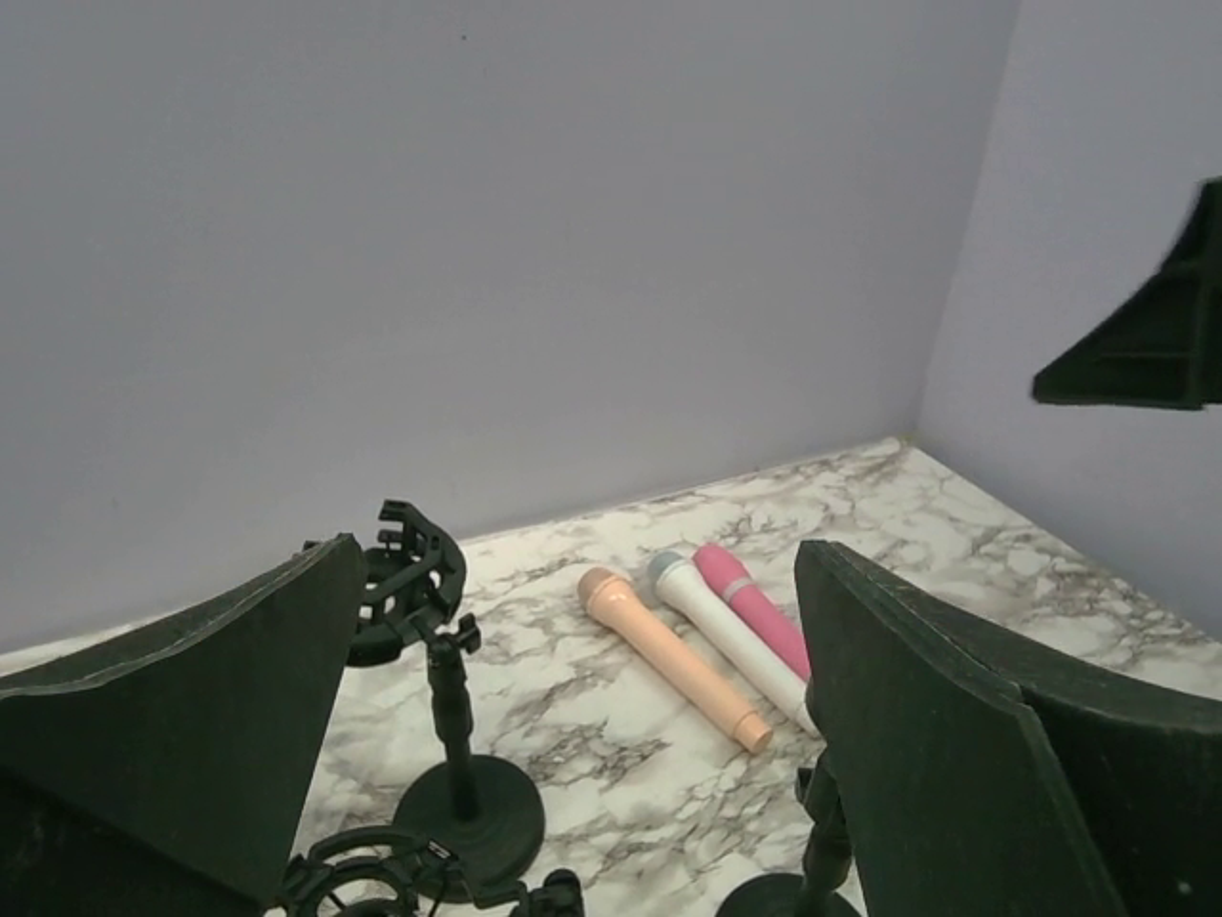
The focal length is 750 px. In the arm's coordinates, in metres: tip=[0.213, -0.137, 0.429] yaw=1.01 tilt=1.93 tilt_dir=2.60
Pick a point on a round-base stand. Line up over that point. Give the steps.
Round-base stand: pixel (499, 841)
Going straight down, the gripper lands: below the image
Gap right in the image ≈ -0.064 m
Gap up in the image ≈ 0.201 m
Image right, in the arm's axes = (cos(yaw), sin(yaw)) = (cos(1.01), sin(1.01)) = (0.532, 0.847)
Image up, in the arm's axes = (-sin(yaw), cos(yaw)) = (-0.847, 0.532)
Move = gap right × image right + gap up × image up = -0.064 × (0.532, 0.847) + 0.201 × (-0.847, 0.532) = (-0.204, 0.053) m
Goal = tip + move = (0.213, -0.137) + (-0.204, 0.053) = (0.009, -0.084) m
Length of the move = √((-0.204)² + 0.053²) = 0.211 m
Lined up before moving (within 0.02 m)? 0.211 ≥ 0.02, so no
